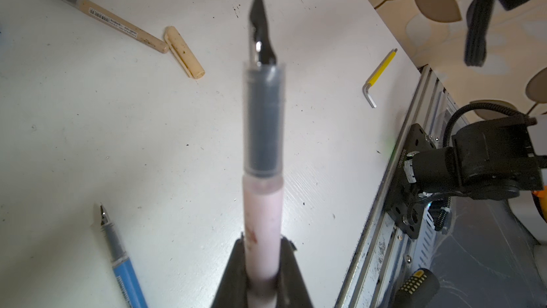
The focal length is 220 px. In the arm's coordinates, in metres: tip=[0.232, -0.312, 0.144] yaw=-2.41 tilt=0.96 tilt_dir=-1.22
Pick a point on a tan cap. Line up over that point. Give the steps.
Tan cap: pixel (184, 51)
Where the gripper would land: (193, 240)
Offset right in the image ≈ -0.033 m
Offset up in the image ≈ 0.172 m
Image right, in the arm's axes = (cos(yaw), sin(yaw)) = (cos(-2.41), sin(-2.41)) = (-0.744, -0.668)
Image up, in the arm's axes = (-sin(yaw), cos(yaw)) = (0.668, -0.744)
Move = offset right × image right + offset up × image up = -0.033 × (-0.744, -0.668) + 0.172 × (0.668, -0.744) = (0.139, -0.106) m
Goal = tip + move = (0.232, -0.312) + (0.139, -0.106) = (0.371, -0.418) m
Length of the move = √(0.139² + (-0.106)²) = 0.175 m
Lined up before moving (within 0.02 m)? 0.175 ≥ 0.02, so no
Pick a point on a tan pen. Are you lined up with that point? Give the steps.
Tan pen: pixel (118, 21)
Where the gripper would land: (193, 240)
Offset right in the image ≈ -0.096 m
Offset up in the image ≈ 0.183 m
Image right, in the arm's axes = (cos(yaw), sin(yaw)) = (cos(-2.41), sin(-2.41)) = (-0.744, -0.668)
Image up, in the arm's axes = (-sin(yaw), cos(yaw)) = (0.668, -0.744)
Move = offset right × image right + offset up × image up = -0.096 × (-0.744, -0.668) + 0.183 × (0.668, -0.744) = (0.194, -0.072) m
Goal = tip + move = (0.232, -0.312) + (0.194, -0.072) = (0.426, -0.384) m
Length of the move = √(0.194² + (-0.072)²) = 0.207 m
Lined up (within 0.02 m)? 0.207 ≥ 0.02, so no
